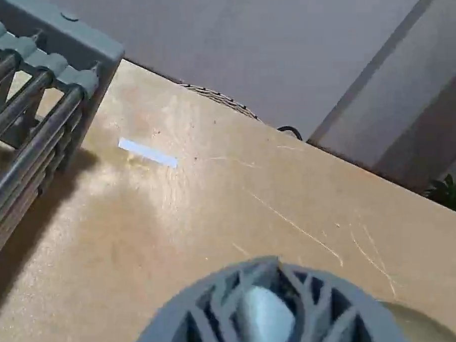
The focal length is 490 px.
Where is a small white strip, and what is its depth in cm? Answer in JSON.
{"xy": [146, 154], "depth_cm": 34.3}
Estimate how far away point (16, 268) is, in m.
0.231
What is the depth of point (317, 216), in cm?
40.4
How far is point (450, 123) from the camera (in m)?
2.159
